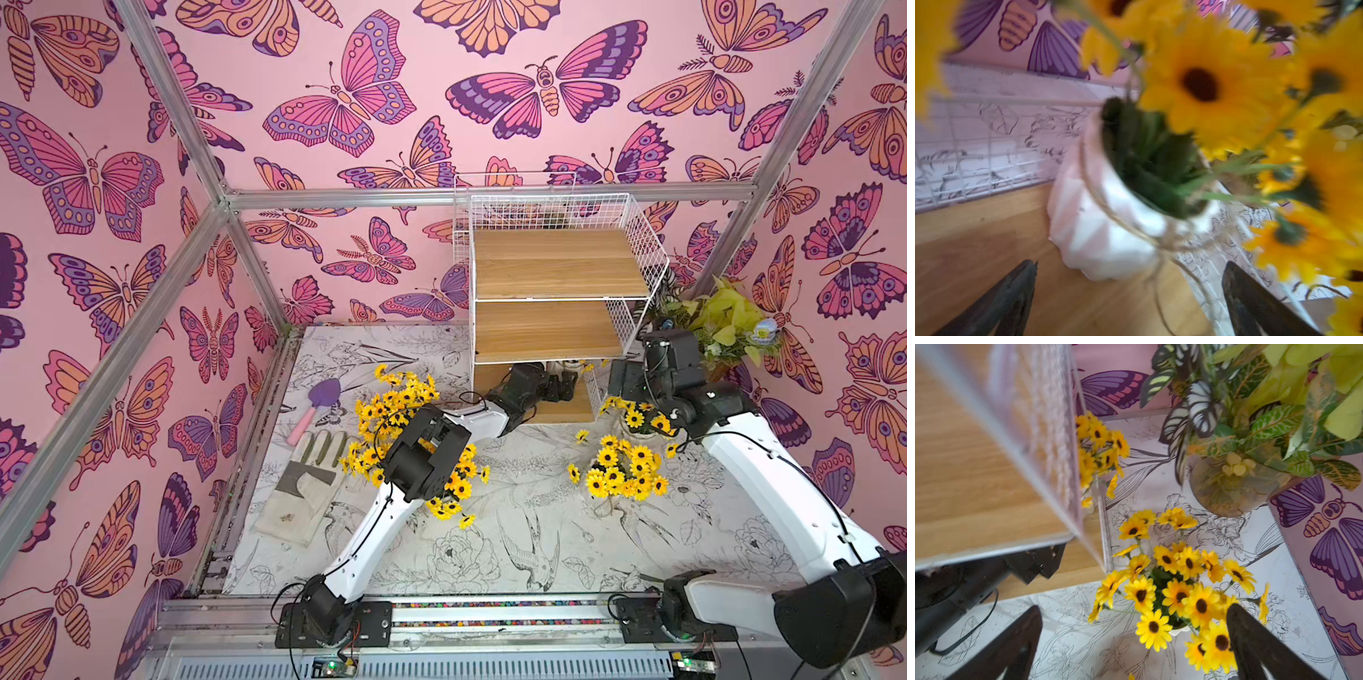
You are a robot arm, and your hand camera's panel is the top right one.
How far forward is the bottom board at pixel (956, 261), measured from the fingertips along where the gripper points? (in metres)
0.006 metres
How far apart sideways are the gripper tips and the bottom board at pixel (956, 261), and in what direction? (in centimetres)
left: 9.4 centimetres
